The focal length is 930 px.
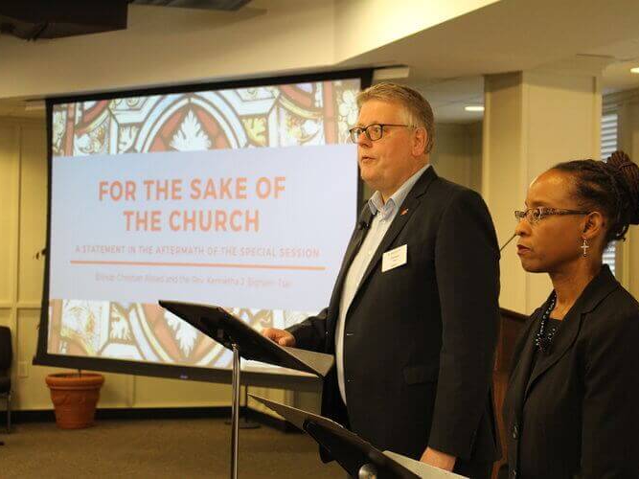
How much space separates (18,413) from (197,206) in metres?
3.18

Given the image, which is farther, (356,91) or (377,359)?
(356,91)

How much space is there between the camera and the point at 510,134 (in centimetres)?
571

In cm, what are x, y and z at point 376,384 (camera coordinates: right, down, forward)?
(15, 38, 241)

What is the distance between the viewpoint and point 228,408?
8362mm

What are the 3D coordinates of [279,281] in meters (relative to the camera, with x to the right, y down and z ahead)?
(-0.25, 0.26, 5.81)

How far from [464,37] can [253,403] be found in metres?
4.25

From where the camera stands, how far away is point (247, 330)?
2186 millimetres

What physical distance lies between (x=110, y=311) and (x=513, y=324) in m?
3.09

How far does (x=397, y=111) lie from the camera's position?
251cm

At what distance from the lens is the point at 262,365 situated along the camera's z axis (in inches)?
227

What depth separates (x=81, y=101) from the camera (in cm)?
673

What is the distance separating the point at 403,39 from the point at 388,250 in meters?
2.86

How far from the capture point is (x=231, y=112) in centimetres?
608

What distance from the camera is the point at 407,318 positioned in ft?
7.78

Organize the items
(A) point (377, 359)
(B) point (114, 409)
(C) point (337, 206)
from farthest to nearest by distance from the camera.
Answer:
(B) point (114, 409) → (C) point (337, 206) → (A) point (377, 359)

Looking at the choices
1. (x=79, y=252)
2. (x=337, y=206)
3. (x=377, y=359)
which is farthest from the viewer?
(x=79, y=252)

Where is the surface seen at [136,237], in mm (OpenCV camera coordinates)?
(-1257, -16, 6383)

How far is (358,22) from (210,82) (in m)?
1.26

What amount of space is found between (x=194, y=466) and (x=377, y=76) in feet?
9.41

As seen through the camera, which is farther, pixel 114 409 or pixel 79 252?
pixel 114 409

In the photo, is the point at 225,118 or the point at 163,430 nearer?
the point at 225,118

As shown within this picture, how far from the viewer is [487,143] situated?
5879 mm
